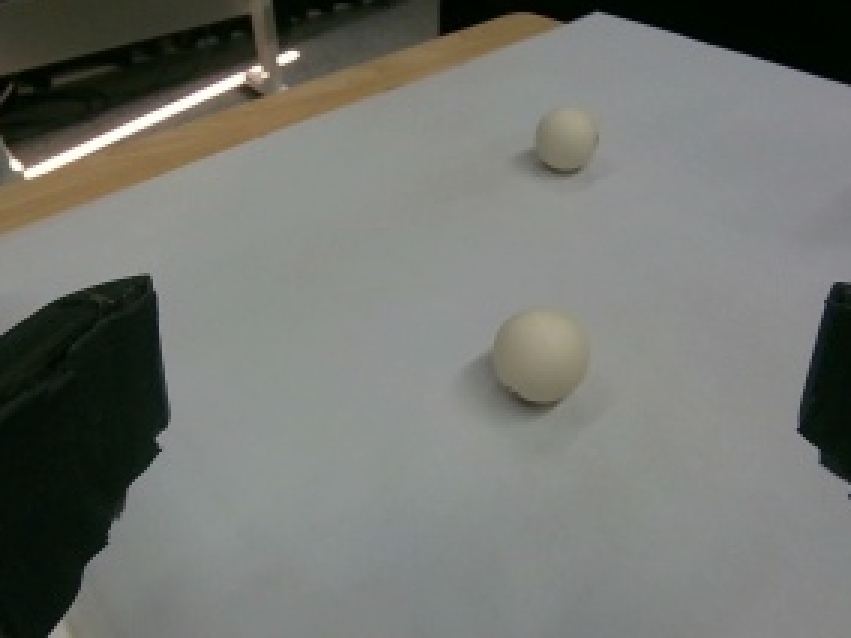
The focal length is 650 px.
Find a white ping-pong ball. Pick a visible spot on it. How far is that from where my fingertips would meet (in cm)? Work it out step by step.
Where the fingertips would meet: at (478, 322), depth: about 11.4 cm
White ping-pong ball: at (540, 345), depth: about 25.9 cm
Forward = object depth - fingertip depth = 25.9 - 11.4 = 14.5 cm
Right of the fingertips: about 3.7 cm
Down from the fingertips: about 1.9 cm
Distance = sqrt(forward^2 + right^2 + down^2) = sqrt(14.5^2 + 3.7^2 + 1.9^2) = 15.1 cm
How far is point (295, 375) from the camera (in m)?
0.29
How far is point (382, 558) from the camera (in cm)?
22.8
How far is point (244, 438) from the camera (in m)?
0.27
